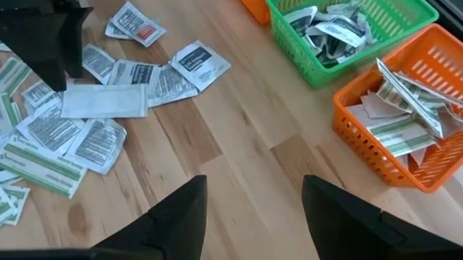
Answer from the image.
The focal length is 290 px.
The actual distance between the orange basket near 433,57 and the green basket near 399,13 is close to 6.6 cm.
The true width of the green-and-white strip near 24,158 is 3.5 cm.
